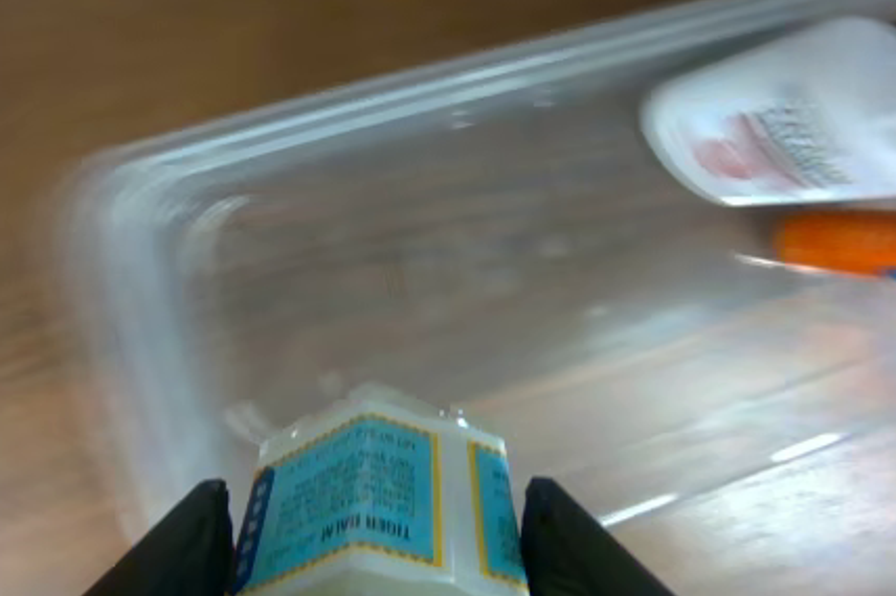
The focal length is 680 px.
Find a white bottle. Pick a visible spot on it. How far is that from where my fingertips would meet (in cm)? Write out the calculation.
Where the fingertips would meet: at (378, 516), depth: about 9.5 cm
White bottle: at (855, 113), depth: about 19.3 cm
Forward = object depth - fingertip depth = 19.3 - 9.5 = 9.8 cm
Right of the fingertips: about 13.6 cm
Down from the fingertips: about -8.0 cm
Total distance = sqrt(forward^2 + right^2 + down^2) = sqrt(9.8^2 + 13.6^2 + (-8.0)^2) = 18.6 cm
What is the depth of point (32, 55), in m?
0.24
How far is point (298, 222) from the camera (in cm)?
26.6
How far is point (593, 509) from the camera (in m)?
0.30
